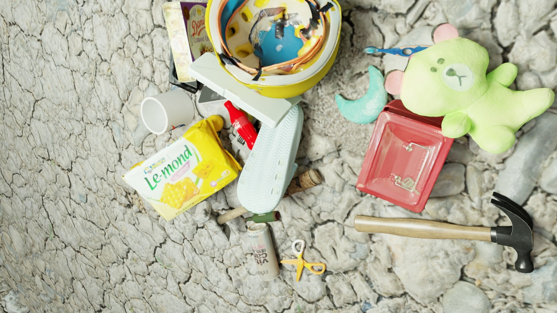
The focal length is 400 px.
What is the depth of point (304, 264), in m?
0.944
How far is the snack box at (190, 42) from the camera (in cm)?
80.8
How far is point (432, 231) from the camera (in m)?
0.708
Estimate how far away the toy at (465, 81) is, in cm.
59.0
